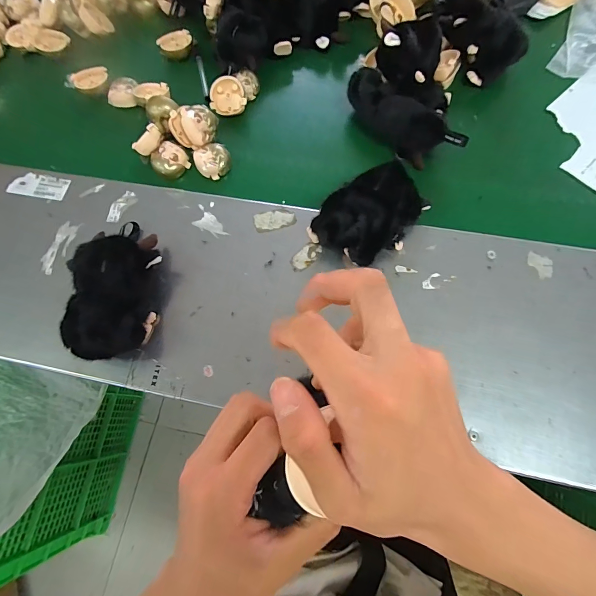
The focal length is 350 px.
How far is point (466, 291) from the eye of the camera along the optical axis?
0.369 meters

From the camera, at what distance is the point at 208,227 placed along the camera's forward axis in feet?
1.351

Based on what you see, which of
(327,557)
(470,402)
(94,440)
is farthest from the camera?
(94,440)

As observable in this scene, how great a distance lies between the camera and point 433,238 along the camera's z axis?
1.284 feet

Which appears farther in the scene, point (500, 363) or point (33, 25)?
point (33, 25)

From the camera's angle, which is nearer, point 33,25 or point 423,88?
point 423,88

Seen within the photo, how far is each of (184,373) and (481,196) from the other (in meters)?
0.410

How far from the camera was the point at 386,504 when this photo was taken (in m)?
0.151

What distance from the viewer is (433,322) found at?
36.0 cm

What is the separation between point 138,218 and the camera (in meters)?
0.418

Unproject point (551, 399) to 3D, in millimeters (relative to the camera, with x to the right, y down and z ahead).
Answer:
(242, 97, 331)

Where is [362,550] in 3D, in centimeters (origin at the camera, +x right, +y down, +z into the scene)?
(7.1, 27.8, 38.2)

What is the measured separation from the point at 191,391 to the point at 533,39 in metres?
0.661

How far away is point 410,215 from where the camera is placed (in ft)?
1.236

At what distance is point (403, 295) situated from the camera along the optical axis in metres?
0.371

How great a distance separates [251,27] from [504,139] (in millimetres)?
379

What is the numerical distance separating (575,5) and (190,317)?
27.84 inches

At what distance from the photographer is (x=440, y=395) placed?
0.536ft

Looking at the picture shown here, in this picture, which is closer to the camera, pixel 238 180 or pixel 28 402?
pixel 238 180

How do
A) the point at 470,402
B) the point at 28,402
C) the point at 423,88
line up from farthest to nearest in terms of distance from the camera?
the point at 28,402
the point at 423,88
the point at 470,402

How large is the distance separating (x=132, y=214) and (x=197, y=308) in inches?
5.95

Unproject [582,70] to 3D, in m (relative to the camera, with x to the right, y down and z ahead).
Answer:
(0.391, -0.312, 0.477)

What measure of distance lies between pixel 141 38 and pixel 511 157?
0.610 m
